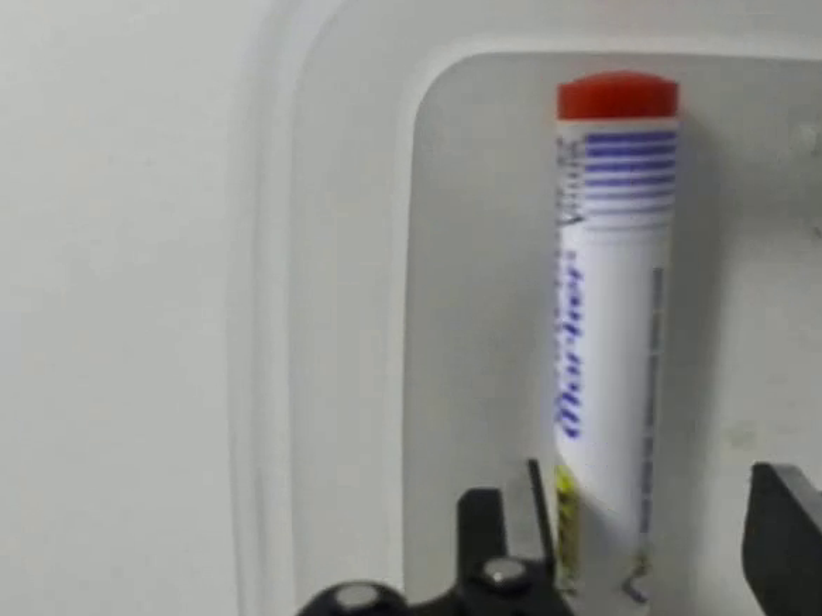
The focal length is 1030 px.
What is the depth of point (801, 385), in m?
0.20
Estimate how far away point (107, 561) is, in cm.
22.8
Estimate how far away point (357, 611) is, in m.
0.12
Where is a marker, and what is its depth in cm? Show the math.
Pixel: (619, 107)
Opposite edges: (556, 367), (658, 368)
Apparent size = √((658 − 556)² + (368 − 367)²) = 102 px
Real size ≈ 1.7 cm
Distance from the camera = focal length × real size ÷ apparent size = 1030 × 1.7 ÷ 102 = 17.2 cm
